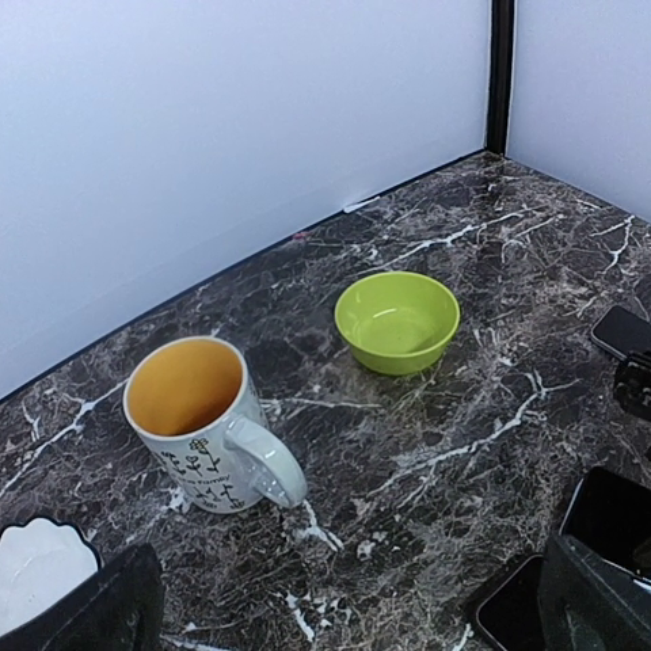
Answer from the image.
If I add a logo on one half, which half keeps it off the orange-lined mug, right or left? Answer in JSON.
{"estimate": "right"}

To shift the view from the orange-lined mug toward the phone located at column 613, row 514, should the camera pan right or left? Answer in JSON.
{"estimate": "right"}

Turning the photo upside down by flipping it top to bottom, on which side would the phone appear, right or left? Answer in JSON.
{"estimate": "right"}

